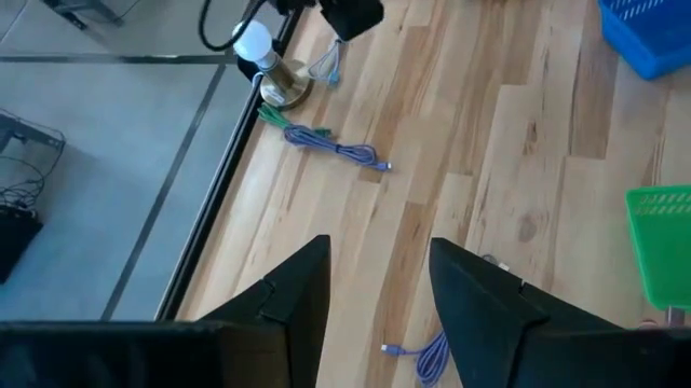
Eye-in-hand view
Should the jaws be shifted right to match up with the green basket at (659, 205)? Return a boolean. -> true
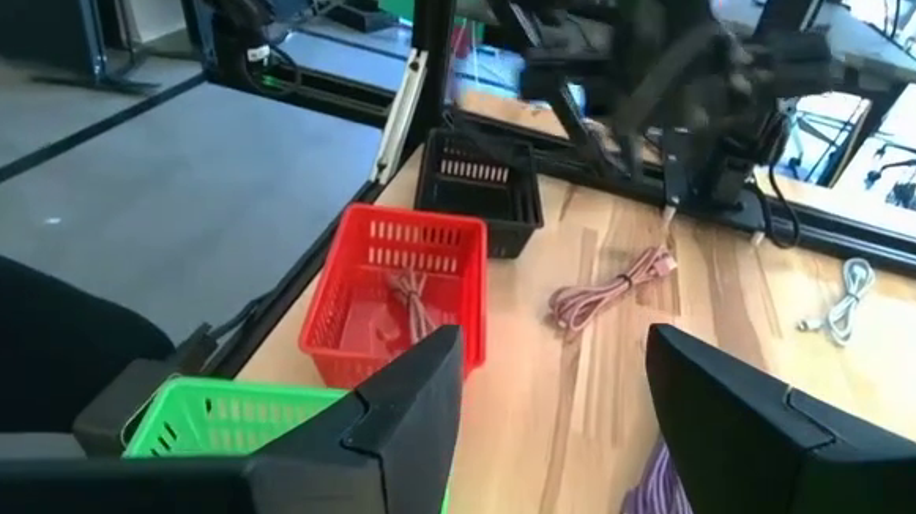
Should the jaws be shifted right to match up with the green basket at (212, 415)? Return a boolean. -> false
